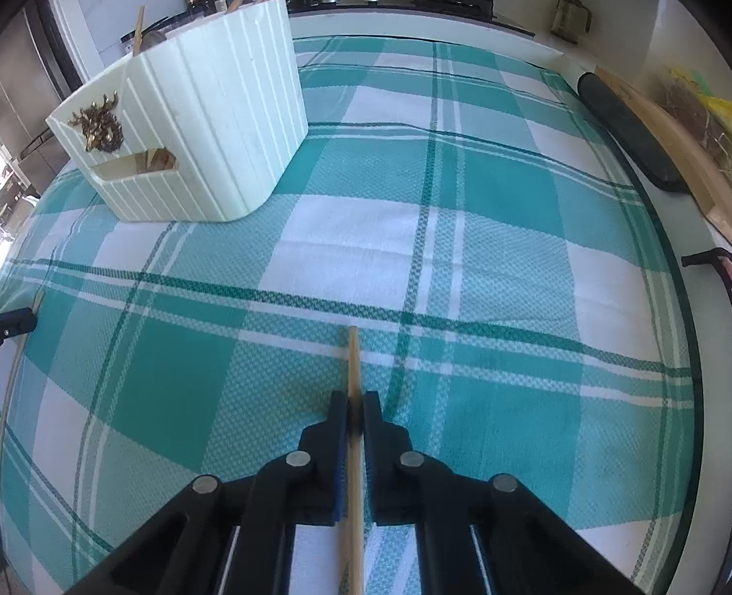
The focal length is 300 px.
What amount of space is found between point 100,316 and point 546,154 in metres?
0.372

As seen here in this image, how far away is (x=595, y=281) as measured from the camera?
0.489ft

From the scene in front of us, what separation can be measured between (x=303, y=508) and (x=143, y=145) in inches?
7.13

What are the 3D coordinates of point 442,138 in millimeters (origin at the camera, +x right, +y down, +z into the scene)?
(62, -129, 213)

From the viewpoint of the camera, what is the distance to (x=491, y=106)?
24.9 cm

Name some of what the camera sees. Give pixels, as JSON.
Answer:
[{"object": "wooden board", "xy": [677, 137]}]

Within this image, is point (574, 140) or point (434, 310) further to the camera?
point (574, 140)

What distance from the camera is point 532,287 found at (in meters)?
0.148

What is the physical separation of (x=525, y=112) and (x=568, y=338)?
0.856ft

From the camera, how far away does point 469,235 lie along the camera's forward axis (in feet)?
0.542

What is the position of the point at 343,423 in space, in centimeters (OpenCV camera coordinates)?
(-0.7, 4.1, 9.3)

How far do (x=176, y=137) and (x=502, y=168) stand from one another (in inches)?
8.37

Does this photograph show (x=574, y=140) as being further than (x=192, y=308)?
Yes

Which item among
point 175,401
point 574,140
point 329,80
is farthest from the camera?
point 329,80

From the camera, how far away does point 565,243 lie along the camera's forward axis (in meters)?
0.163

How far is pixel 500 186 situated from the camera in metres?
0.186

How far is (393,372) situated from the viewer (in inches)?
5.13

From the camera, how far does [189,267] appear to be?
161 mm
